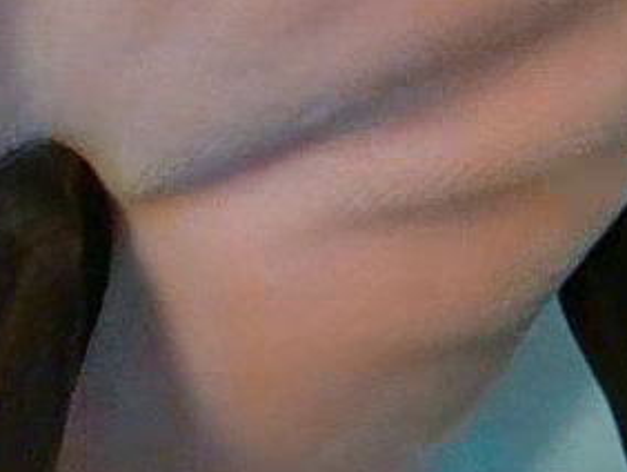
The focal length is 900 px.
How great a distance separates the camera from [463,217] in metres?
0.08

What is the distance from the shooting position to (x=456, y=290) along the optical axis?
0.284 ft

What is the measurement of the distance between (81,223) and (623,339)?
0.05 m

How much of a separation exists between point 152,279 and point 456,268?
0.03 metres

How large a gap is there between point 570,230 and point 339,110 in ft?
0.08

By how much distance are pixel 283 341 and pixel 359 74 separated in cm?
3.0

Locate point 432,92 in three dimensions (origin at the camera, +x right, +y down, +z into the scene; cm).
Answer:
(1.0, -1.2, 7.7)

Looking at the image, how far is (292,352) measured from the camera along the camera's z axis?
0.306ft

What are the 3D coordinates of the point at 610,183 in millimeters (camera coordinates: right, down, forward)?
(26, -5, 81)

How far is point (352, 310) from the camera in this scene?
0.292 ft

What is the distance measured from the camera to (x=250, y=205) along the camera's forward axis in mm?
90

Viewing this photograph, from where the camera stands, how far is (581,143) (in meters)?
0.08

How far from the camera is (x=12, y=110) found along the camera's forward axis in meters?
0.09

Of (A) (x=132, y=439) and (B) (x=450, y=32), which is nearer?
(B) (x=450, y=32)

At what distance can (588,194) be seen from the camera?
81 millimetres

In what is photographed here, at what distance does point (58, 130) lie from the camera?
9.1 centimetres

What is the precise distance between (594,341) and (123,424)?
5.0cm

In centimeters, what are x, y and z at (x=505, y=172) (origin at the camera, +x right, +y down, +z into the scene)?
(1.7, -0.6, 7.9)

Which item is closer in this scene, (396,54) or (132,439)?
(396,54)

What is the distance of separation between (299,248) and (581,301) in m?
0.03
